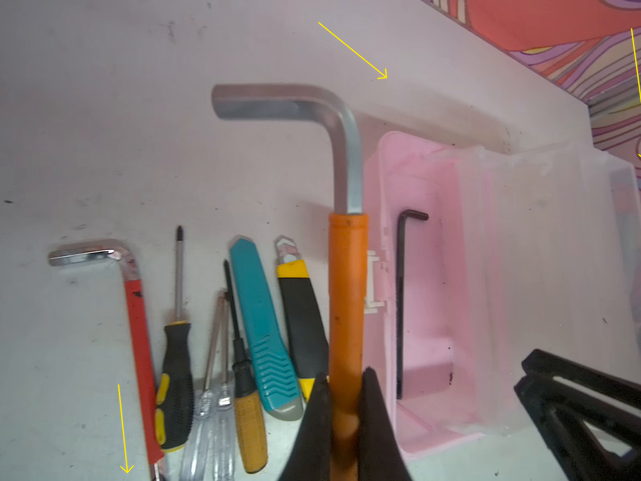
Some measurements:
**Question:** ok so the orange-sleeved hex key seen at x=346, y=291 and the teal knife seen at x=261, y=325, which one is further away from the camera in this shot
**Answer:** the teal knife

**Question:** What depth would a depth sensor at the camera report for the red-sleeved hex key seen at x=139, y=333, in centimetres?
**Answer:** 21.6 centimetres

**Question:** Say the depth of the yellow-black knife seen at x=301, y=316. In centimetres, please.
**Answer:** 25.6 centimetres

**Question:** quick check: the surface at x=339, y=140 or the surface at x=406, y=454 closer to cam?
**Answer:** the surface at x=339, y=140

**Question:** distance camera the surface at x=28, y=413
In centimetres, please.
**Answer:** 19.6 centimetres

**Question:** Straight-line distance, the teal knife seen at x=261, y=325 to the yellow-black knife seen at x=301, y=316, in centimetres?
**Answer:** 3.7 centimetres

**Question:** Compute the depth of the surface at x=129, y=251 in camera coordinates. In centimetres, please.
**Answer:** 22.8 centimetres

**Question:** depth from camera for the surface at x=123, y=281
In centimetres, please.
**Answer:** 22.4 centimetres

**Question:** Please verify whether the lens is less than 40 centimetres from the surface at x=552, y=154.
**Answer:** yep

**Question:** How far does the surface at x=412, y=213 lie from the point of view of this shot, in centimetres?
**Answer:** 32.9 centimetres

